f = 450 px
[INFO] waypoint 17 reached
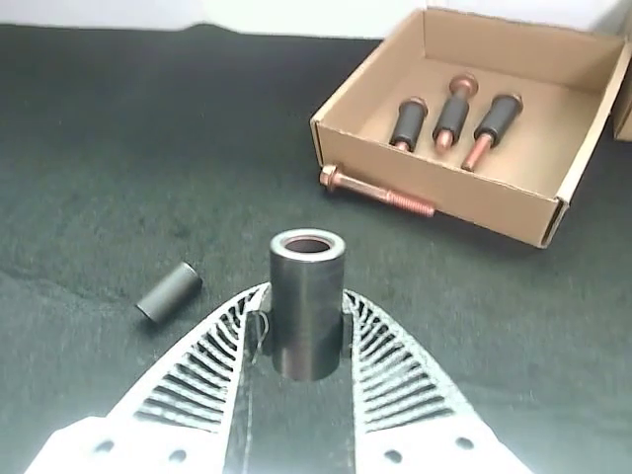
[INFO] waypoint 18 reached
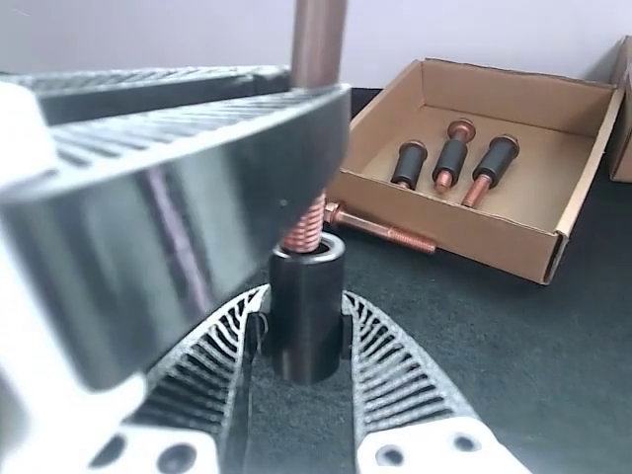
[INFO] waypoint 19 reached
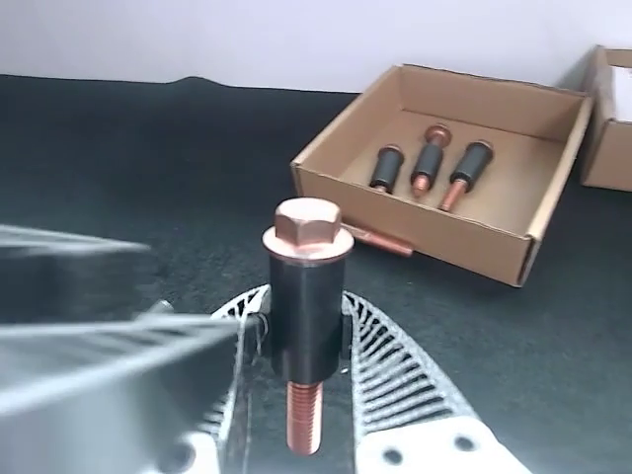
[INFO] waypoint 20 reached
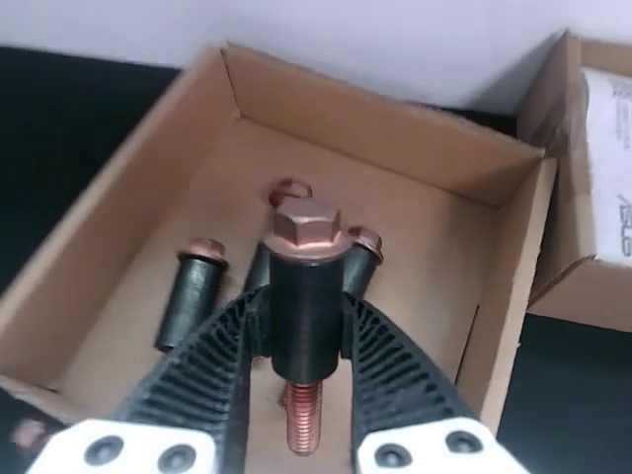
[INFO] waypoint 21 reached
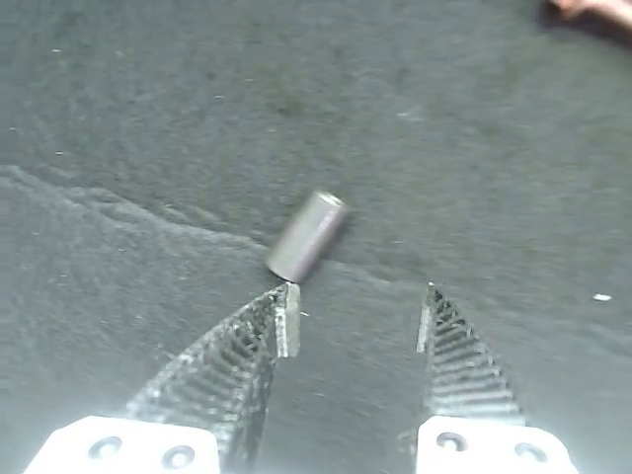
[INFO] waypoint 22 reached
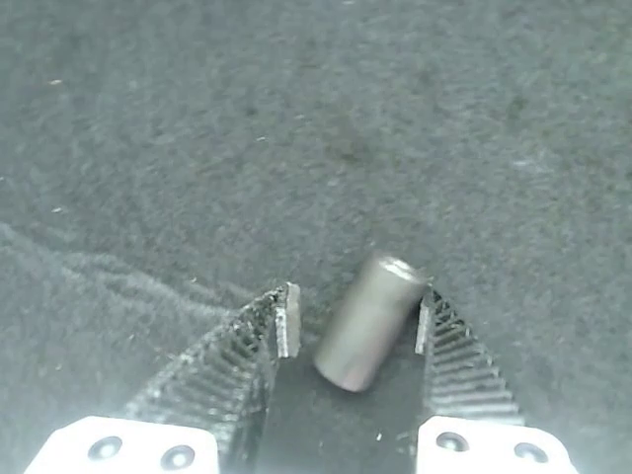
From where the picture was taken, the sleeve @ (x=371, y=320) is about 12 centimetres away.
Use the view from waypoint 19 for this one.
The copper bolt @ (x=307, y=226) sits 10 centimetres from the camera.
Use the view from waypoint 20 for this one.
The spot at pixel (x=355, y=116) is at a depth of 22 centimetres.
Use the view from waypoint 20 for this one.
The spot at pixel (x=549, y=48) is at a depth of 22 centimetres.
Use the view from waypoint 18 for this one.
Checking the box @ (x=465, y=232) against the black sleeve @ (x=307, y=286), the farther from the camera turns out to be the box.
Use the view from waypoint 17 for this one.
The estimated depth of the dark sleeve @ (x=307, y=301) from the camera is 11 centimetres.
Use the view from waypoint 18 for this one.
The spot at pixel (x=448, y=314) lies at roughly 26 centimetres from the camera.
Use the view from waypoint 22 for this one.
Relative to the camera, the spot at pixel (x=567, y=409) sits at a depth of 13 centimetres.
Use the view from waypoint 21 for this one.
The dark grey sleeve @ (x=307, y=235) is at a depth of 20 centimetres.
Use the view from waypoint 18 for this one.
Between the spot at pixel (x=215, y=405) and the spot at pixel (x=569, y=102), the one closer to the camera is the spot at pixel (x=215, y=405).
